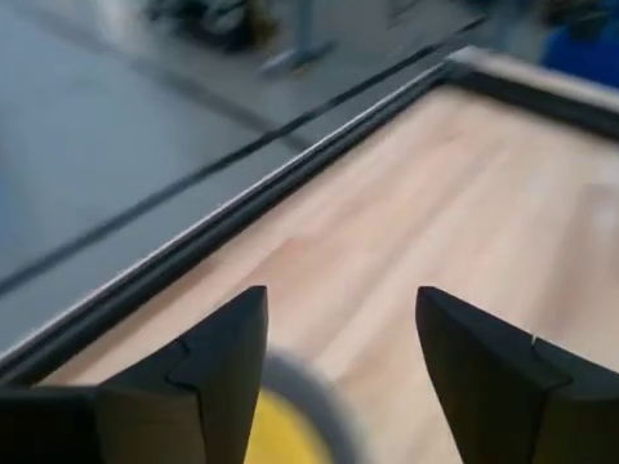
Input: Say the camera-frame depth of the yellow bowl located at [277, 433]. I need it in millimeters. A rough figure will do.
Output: 212 mm.
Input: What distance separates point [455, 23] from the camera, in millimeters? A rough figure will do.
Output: 2783 mm.
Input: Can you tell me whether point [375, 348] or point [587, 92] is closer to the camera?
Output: Point [375, 348].
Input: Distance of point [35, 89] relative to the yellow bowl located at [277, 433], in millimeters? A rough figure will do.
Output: 2885 mm.
